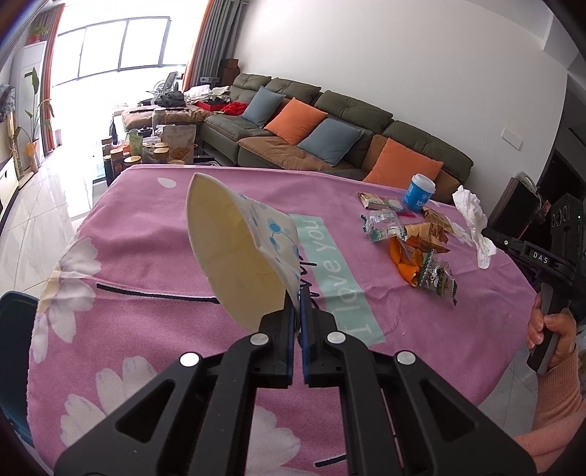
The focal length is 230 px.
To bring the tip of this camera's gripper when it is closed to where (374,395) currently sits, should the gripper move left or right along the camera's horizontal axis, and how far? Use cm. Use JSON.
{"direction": "right", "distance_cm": 2.2}

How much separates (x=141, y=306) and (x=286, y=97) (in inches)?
88.86

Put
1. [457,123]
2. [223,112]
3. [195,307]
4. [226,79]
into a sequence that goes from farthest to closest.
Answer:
1. [226,79]
2. [223,112]
3. [457,123]
4. [195,307]

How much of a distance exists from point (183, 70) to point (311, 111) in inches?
99.97

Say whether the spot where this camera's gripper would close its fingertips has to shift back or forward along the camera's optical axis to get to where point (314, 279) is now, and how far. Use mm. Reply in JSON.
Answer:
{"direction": "forward", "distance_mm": 90}

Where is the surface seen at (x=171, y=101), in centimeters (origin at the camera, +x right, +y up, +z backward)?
(-146.1, 159.4, -199.8)

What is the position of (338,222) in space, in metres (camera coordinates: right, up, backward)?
(0.061, 0.020, -0.317)

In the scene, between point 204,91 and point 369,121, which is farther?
point 204,91

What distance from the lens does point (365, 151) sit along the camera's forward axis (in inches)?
59.73

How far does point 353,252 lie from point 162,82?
458.4 centimetres

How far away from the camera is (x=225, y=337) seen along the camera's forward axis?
0.489 ft

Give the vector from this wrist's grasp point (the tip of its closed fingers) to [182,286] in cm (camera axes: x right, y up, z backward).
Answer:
(-9.5, -0.7, -3.9)

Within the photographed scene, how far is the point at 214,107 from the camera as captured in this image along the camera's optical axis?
2.103 m

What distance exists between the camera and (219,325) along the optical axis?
155 millimetres

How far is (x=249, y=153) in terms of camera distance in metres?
1.526

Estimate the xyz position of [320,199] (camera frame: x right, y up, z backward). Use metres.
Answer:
(0.040, 0.059, -0.353)

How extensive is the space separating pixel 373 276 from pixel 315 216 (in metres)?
0.114

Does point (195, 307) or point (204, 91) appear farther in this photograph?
point (204, 91)

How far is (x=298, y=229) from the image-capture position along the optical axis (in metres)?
0.279

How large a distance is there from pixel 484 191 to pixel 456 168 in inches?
13.21

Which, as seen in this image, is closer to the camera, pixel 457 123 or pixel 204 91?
pixel 457 123

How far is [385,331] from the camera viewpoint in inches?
7.52

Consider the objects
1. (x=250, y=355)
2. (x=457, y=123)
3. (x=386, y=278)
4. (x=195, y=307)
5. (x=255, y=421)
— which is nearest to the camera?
(x=250, y=355)

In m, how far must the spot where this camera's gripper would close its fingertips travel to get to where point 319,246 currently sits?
0.138

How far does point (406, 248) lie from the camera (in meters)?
0.283

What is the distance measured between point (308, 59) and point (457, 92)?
5.114 feet

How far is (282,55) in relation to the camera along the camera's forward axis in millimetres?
2081
